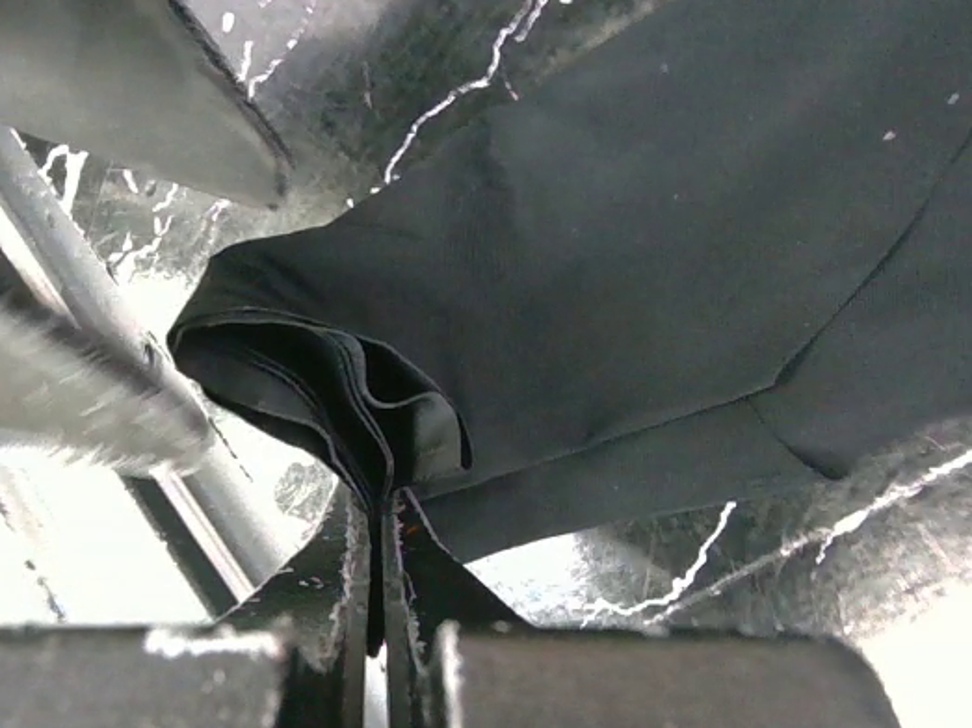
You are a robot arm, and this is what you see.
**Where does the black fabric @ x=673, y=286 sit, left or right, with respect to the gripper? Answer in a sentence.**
From the hand's current position, the black fabric is to the right.

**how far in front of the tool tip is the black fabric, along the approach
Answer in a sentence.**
The approach-axis offset between the TCP and the black fabric is 27 millimetres.

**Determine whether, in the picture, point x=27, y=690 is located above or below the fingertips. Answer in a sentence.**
Point x=27, y=690 appears below the fingertips in the picture.

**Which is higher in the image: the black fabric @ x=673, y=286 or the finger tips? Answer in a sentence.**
In the image, the black fabric @ x=673, y=286 appears higher than the finger tips.

